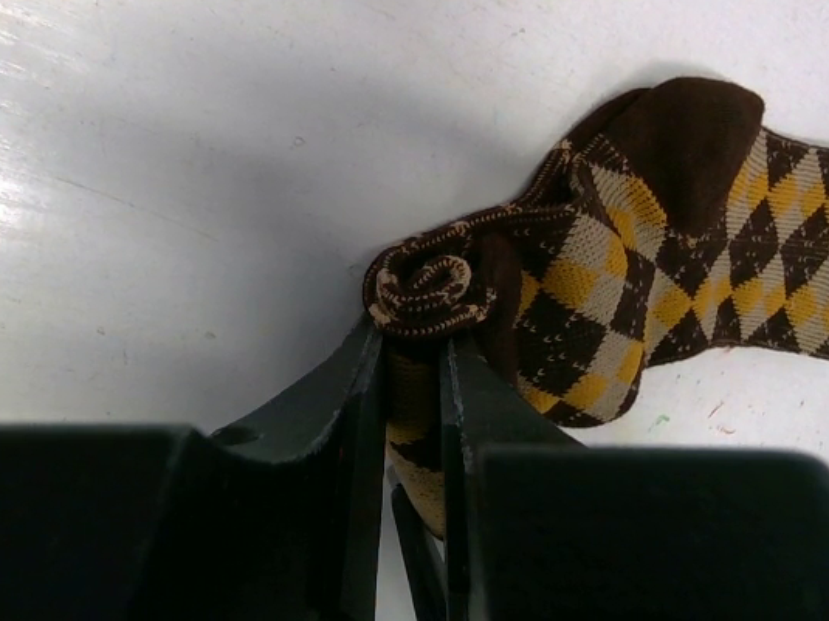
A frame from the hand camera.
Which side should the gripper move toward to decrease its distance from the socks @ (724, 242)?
Right
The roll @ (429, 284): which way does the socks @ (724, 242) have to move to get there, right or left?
Left
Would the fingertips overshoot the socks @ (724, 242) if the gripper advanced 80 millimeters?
Yes
